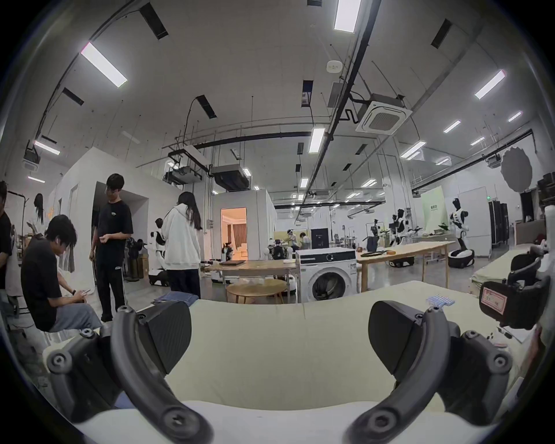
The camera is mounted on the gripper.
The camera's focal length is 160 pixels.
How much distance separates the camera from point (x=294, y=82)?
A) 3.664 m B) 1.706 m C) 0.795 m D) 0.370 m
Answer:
A
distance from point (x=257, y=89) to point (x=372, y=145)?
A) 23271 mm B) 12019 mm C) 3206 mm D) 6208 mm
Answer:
D
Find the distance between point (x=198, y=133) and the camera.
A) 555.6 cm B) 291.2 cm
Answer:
A
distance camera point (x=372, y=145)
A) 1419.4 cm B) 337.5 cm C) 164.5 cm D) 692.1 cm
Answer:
D
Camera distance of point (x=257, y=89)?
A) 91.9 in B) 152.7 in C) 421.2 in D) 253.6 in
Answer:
B
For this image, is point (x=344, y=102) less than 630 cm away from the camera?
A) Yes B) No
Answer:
A
